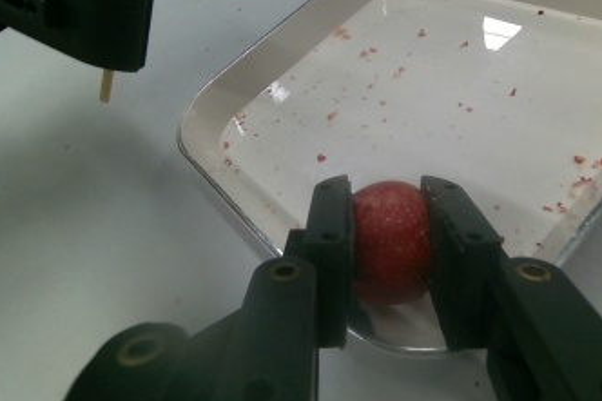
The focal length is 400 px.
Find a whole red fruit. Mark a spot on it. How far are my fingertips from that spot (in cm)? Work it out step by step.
Where the fingertips would meet: at (380, 207), depth ≈ 11.2 cm
Whole red fruit: at (388, 204), depth ≈ 8.8 cm
Forward = object depth - fingertip depth = 8.8 - 11.2 = -2.4 cm
Right of the fingertips ≈ 0.0 cm
Down from the fingertips ≈ -0.2 cm
Total distance = √(forward² + right² + down²) = √((-2.4)² + 0.0² + (-0.2)²) = 2.4 cm
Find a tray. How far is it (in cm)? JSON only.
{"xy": [503, 80], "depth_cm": 14.3}
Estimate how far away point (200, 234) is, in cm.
15.0
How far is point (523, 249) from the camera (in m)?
0.11
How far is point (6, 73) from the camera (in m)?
0.31
